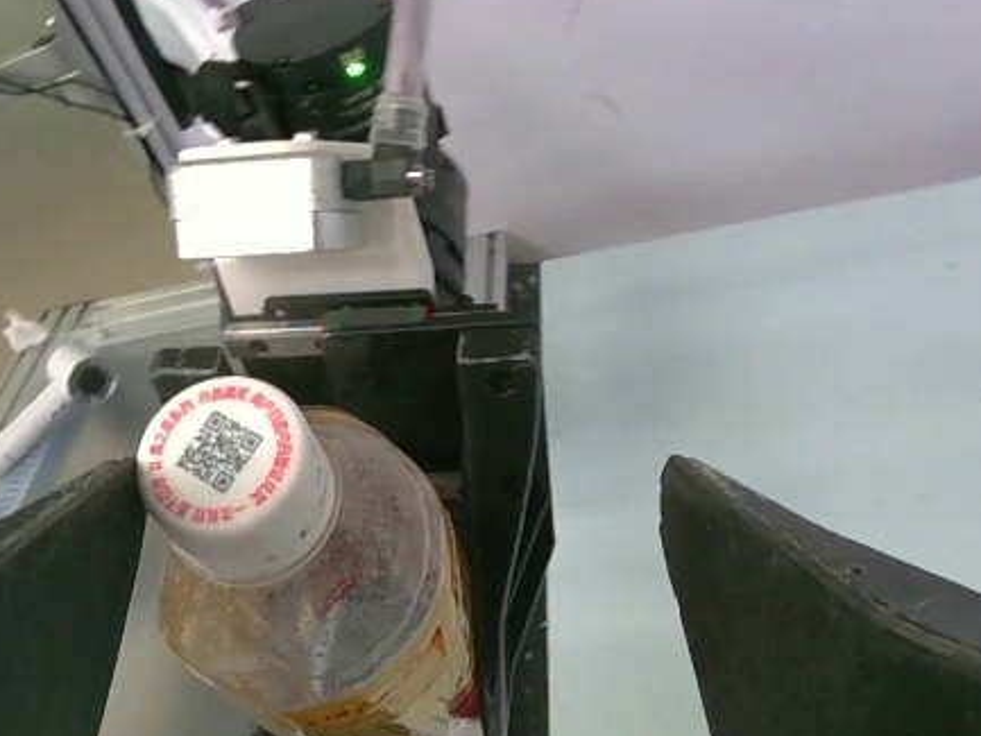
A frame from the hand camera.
The white cap has a width of 3cm.
From the lens, the white cap is about 15cm away.
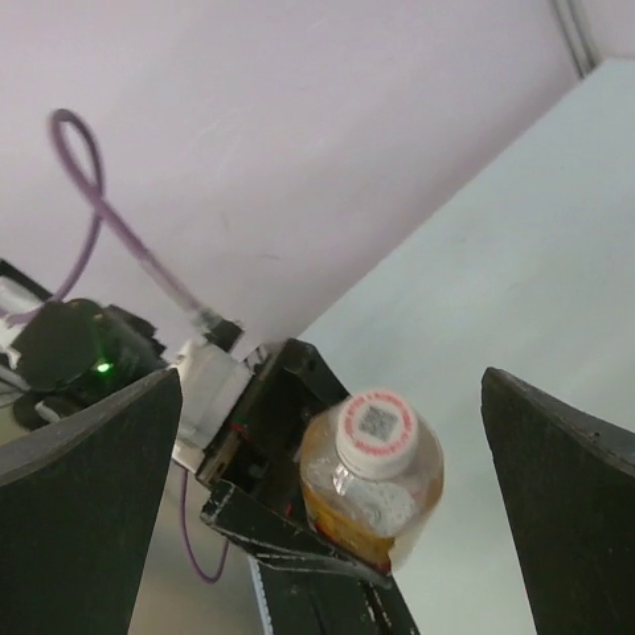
From the lens, the white cap is about 20cm away.
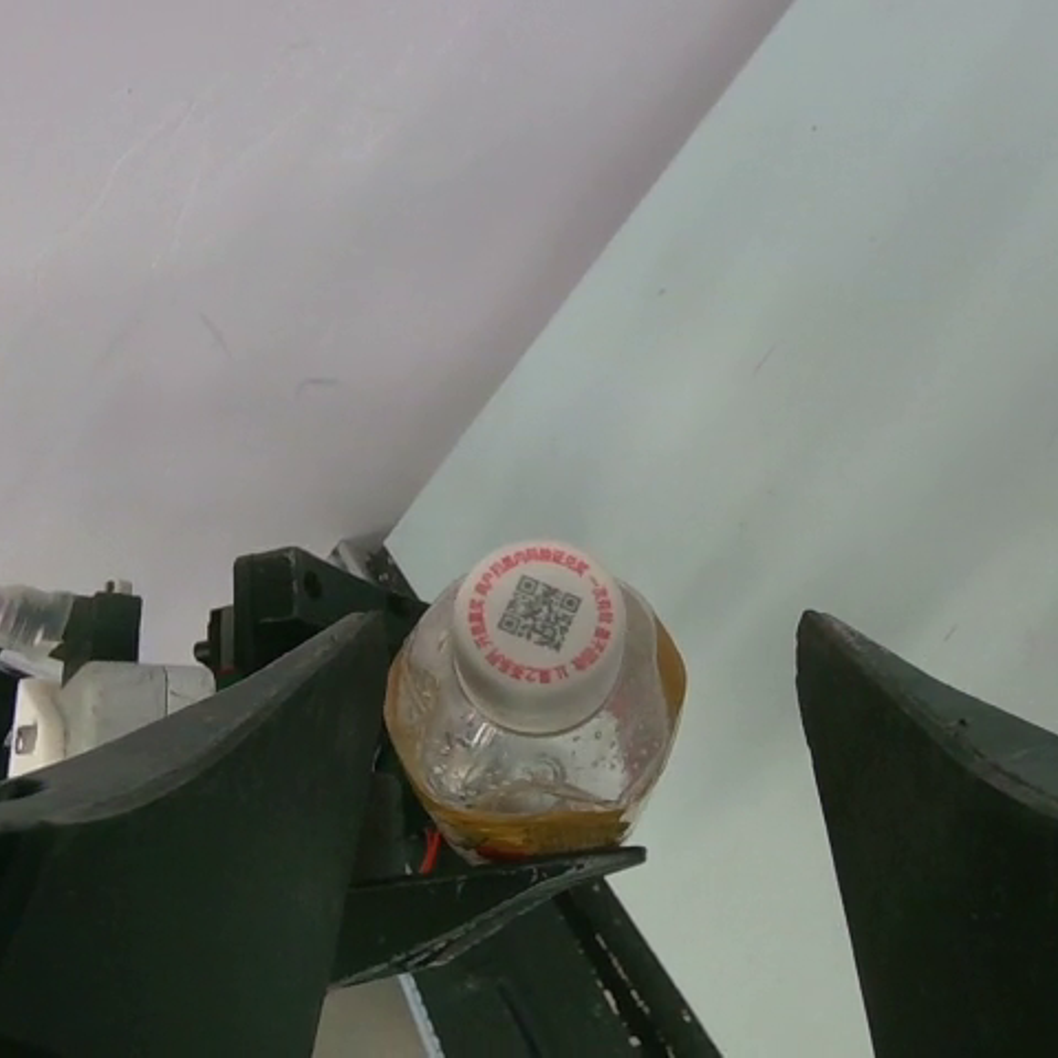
From the lens, the short amber-filled plastic bottle is about 16cm away.
